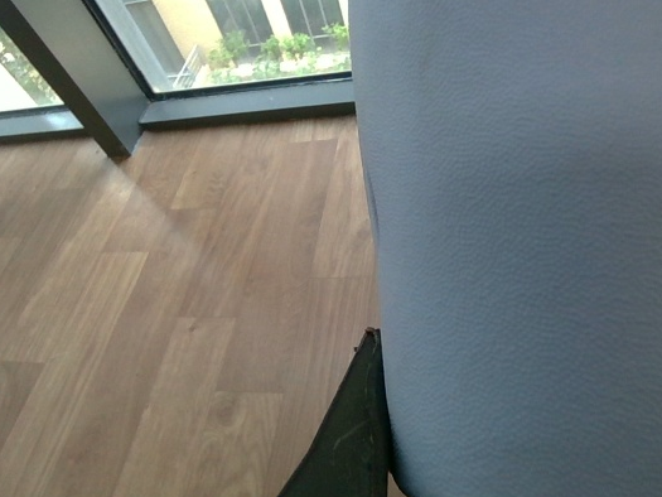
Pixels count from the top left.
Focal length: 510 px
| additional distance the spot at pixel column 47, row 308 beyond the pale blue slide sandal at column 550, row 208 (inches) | 33.1 |
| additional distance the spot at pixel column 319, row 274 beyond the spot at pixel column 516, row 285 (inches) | 29.0 |
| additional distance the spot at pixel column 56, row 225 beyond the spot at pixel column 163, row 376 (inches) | 10.8 |
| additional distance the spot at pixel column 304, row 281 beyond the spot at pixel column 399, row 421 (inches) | 28.4 |
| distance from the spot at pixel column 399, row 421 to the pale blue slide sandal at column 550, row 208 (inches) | 1.5 |
